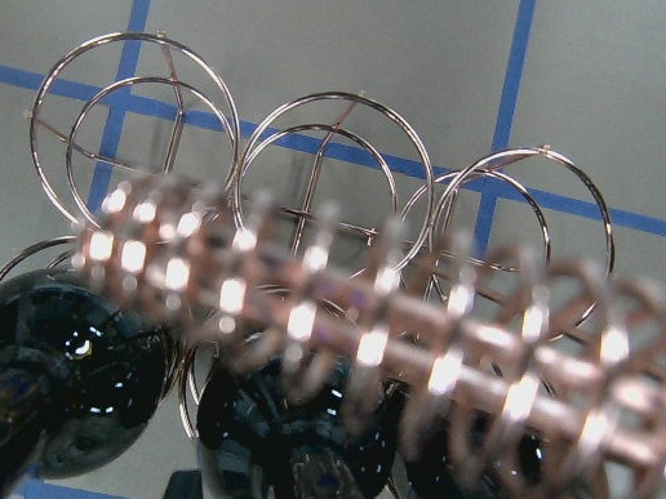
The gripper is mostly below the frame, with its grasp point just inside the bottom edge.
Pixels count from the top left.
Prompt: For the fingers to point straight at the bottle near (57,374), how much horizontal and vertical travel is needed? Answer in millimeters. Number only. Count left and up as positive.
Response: 72, 32

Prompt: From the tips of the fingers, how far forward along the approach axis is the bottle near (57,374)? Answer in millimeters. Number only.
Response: 8

